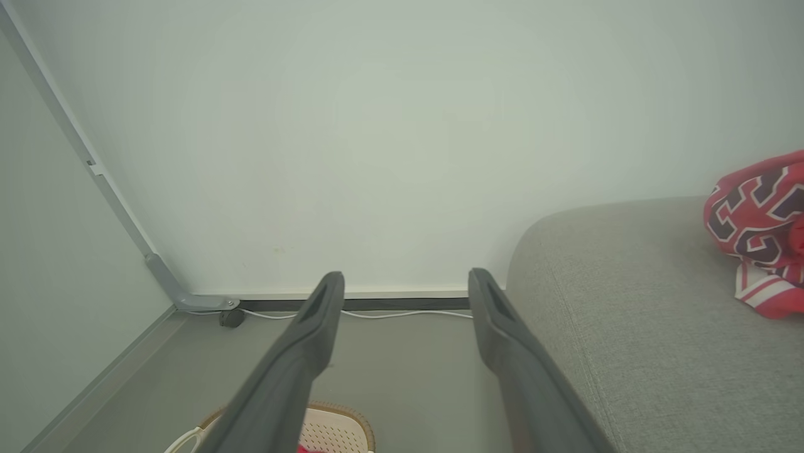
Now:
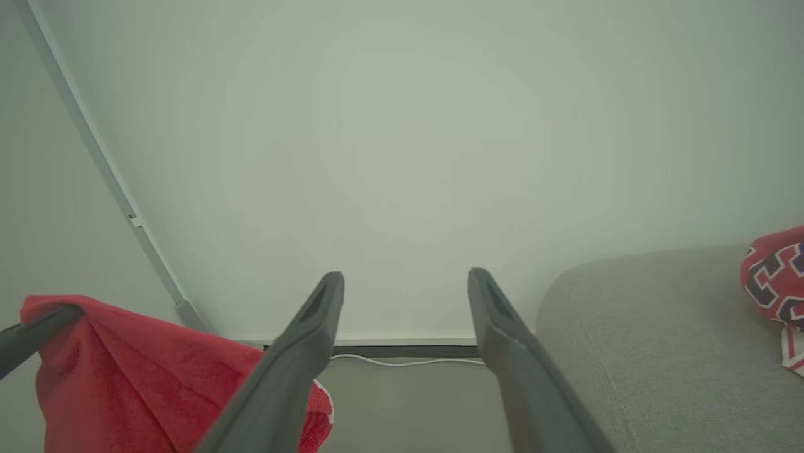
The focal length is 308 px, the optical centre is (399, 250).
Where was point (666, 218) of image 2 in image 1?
[640, 171]
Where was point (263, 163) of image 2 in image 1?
[230, 105]
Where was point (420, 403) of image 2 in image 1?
[396, 351]
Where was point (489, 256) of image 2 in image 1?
[466, 208]
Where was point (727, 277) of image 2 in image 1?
[691, 221]
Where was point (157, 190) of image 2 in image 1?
[117, 135]
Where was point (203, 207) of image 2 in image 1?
[168, 155]
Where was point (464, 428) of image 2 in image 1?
[437, 373]
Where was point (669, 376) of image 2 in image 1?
[628, 308]
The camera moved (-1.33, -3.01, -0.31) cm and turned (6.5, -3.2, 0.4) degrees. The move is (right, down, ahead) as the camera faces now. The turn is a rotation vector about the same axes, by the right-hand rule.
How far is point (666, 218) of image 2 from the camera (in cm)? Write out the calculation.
Match in image 1: (640, 171)
Lens distortion: too large to triangulate
Depth ≈ 55.9 cm
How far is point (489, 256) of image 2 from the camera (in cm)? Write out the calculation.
Match in image 1: (466, 208)
Lens distortion: small
With the camera's turn undone = (466, 208) rotated by (-6.5, 3.2, -0.4) degrees = (483, 242)
Parallax in y = 242 - 256 = -14 px
Pixels from centre = 242 - 250 = -8 px
Depth = (focal length * move down - pixels from centre * move ahead) / parallax = (308 * (-3.01) - (-8) * (-0.31)) / (-14) = (-927.08 - 2.48) / (-14) = -929.56 / (-14) = 66.4 cm
